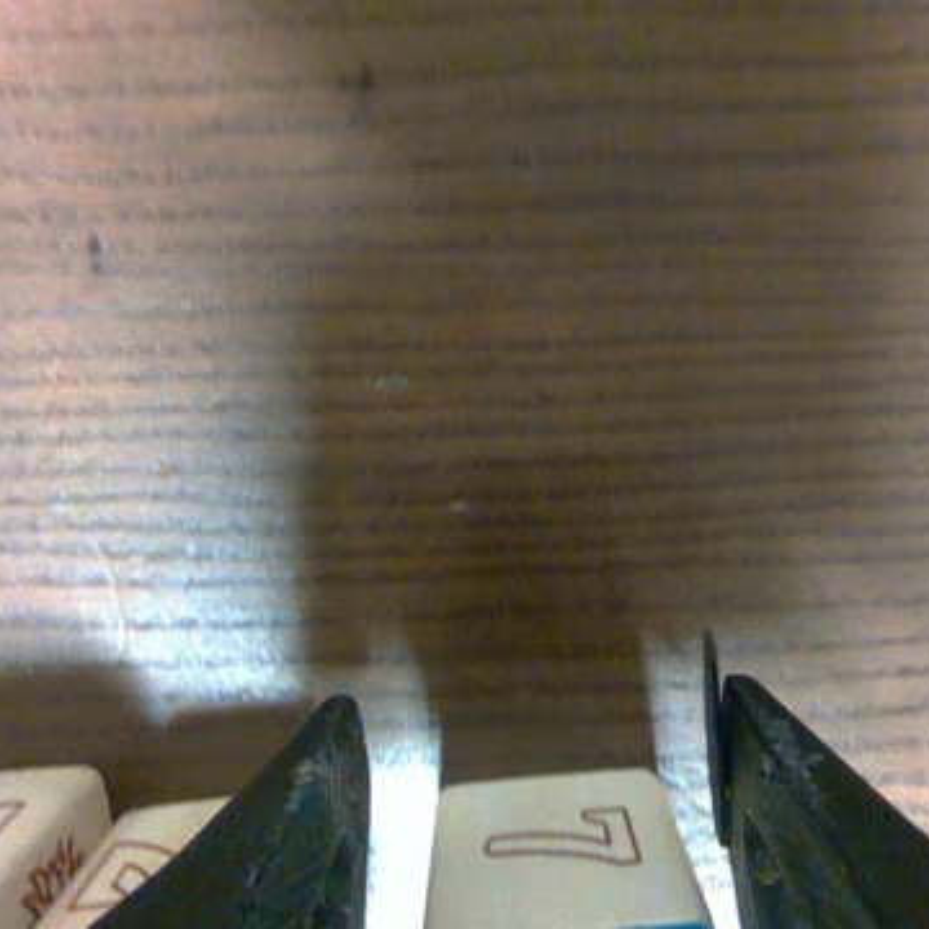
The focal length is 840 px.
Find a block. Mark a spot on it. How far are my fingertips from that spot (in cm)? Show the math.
Where the fingertips would meet: at (522, 768), depth: about 9.5 cm
Block: at (558, 847), depth: about 8.5 cm
Forward = object depth - fingertip depth = 8.5 - 9.5 = -1.0 cm
Right of the fingertips: about 0.4 cm
Down from the fingertips: about 0.5 cm
Total distance = sqrt(forward^2 + right^2 + down^2) = sqrt((-1.0)^2 + 0.4^2 + 0.5^2) = 1.2 cm
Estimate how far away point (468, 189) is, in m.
0.100
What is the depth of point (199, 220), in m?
0.100
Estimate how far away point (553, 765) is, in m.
0.112
